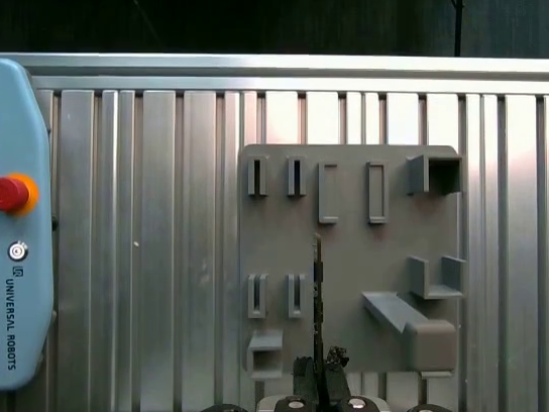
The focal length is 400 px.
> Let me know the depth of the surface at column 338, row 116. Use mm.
390 mm.
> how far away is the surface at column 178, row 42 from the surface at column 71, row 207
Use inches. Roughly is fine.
38 in.
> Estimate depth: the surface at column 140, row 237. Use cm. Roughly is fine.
39 cm.
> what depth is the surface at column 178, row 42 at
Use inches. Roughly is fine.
48 in.
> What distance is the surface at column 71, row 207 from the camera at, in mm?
389 mm.
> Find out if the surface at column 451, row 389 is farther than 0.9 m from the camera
No.
